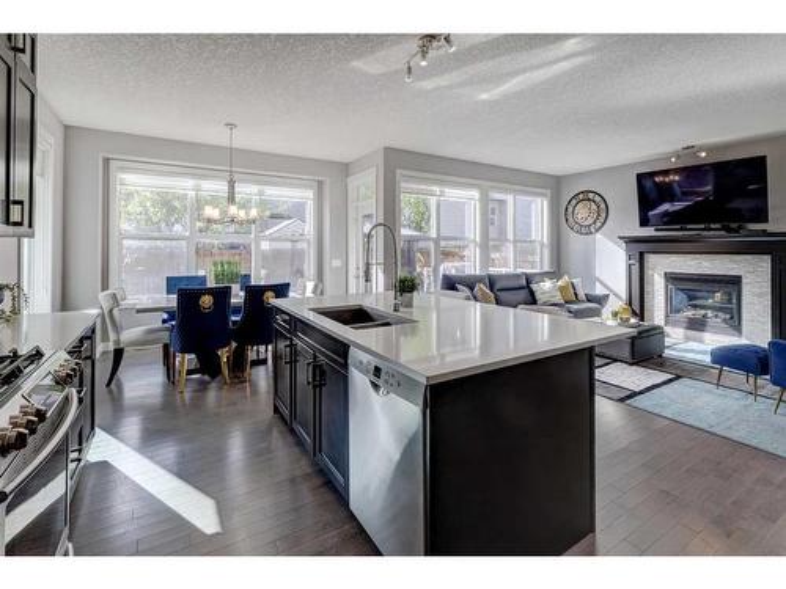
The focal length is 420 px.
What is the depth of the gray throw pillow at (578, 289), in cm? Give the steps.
Edges: (575, 278), (582, 301)
Actual size: about 38.7 cm
Size in pixels = sqrt((582 - 575)^2 + (301 - 278)^2) = 24 px
Depth = focal length * actual size / size in pixels = 420 * 38.7 / 24 = 677.3 cm
